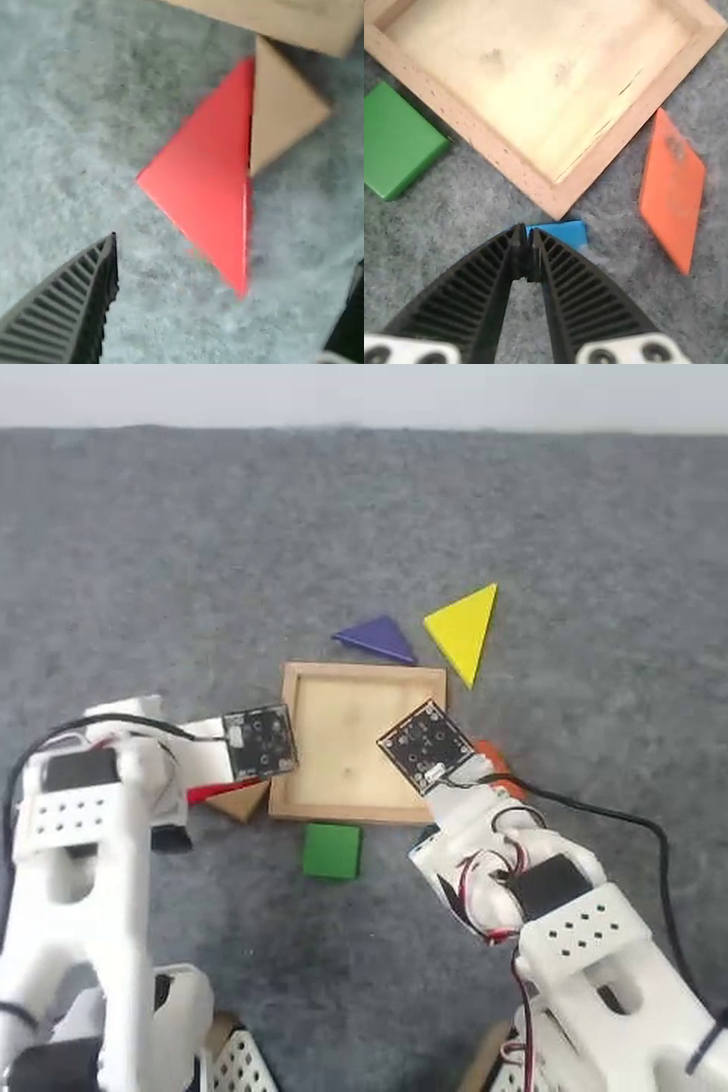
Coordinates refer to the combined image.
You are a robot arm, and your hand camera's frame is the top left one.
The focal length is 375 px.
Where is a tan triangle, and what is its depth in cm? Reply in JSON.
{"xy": [284, 108], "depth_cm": 12.6}
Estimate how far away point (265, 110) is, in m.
0.129
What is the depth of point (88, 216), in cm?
19.4
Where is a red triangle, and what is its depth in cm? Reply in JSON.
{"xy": [209, 191], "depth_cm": 15.3}
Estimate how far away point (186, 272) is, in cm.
17.7
